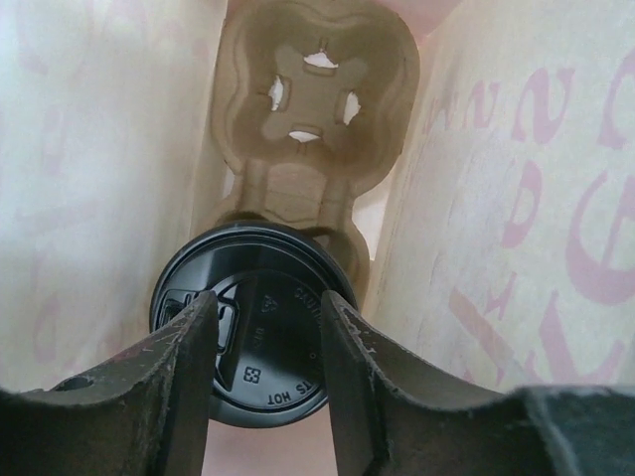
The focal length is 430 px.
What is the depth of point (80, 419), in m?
0.046
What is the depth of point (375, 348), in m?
0.094
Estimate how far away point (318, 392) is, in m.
0.175
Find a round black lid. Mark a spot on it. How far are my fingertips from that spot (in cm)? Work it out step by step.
Where the fingertips would meet: at (270, 300), depth ≈ 14.9 cm
Round black lid: at (267, 270), depth ≈ 18.1 cm
Forward = object depth − fingertip depth = 18.1 − 14.9 = 3.2 cm
Right of the fingertips ≈ -0.2 cm
Down from the fingertips ≈ -0.8 cm
Distance = √(forward² + right² + down²) = √(3.2² + (-0.2)² + (-0.8)²) = 3.3 cm
